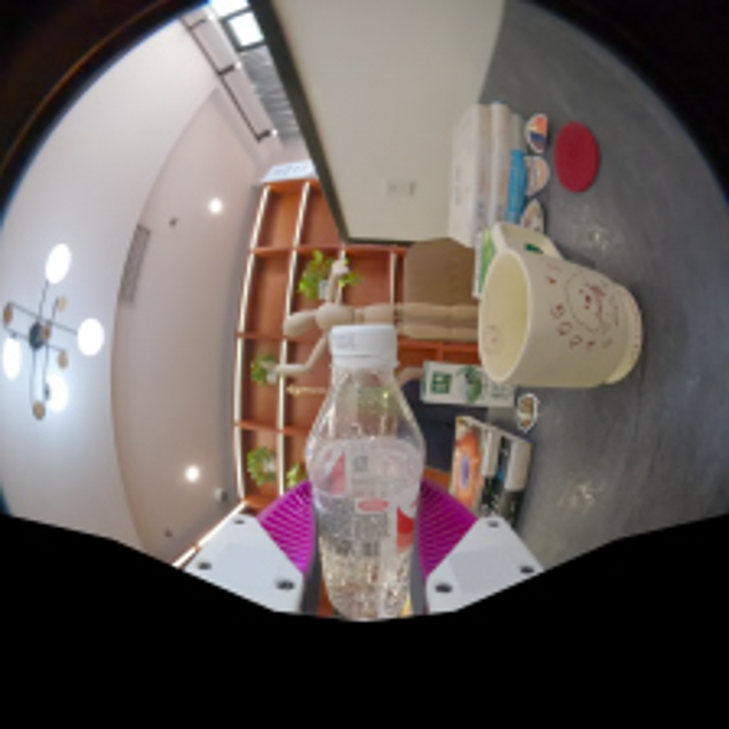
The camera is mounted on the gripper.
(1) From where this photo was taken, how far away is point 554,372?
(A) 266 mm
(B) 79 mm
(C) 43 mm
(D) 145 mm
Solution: D
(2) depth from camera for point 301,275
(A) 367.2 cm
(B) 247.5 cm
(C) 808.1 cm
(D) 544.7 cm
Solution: B
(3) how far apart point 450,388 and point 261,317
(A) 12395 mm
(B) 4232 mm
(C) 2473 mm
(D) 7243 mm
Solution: C
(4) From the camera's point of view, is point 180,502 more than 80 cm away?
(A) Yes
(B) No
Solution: A
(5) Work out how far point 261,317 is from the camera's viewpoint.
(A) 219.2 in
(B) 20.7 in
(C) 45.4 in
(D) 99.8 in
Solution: D
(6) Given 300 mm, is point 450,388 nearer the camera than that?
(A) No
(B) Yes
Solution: A
